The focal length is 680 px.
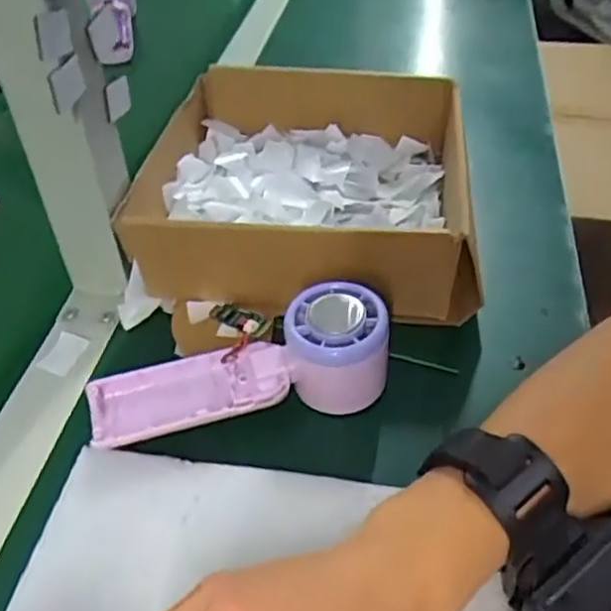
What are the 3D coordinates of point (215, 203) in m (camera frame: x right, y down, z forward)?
(-0.063, -0.071, 0.475)

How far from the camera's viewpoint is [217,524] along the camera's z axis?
33.7 cm

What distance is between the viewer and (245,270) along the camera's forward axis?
41.7cm

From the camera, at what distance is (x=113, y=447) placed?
358 millimetres

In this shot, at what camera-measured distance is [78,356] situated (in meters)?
0.422

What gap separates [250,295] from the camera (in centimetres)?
43.5

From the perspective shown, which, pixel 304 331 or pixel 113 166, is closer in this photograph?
pixel 304 331

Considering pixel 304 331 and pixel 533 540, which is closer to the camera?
pixel 533 540

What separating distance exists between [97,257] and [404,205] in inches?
8.67

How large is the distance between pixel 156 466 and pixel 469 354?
0.636ft

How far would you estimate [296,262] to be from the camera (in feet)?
1.337

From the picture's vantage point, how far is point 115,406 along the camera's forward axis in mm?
374

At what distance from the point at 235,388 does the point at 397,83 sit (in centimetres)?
29.3

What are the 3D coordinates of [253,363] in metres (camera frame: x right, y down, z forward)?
(-0.029, 0.032, 0.378)

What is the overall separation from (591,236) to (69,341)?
0.469m

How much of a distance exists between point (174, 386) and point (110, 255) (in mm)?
110

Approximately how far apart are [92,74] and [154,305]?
150 mm

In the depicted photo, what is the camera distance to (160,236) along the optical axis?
1.326ft

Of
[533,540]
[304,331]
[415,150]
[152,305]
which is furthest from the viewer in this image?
[415,150]

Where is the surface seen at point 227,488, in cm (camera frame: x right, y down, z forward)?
(-3.9, 9.2, 34.5)

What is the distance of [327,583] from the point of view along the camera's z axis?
243 millimetres

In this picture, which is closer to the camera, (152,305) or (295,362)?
(295,362)

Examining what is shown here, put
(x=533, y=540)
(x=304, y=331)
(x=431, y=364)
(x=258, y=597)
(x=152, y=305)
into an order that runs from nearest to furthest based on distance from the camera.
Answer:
(x=258, y=597) → (x=533, y=540) → (x=304, y=331) → (x=431, y=364) → (x=152, y=305)
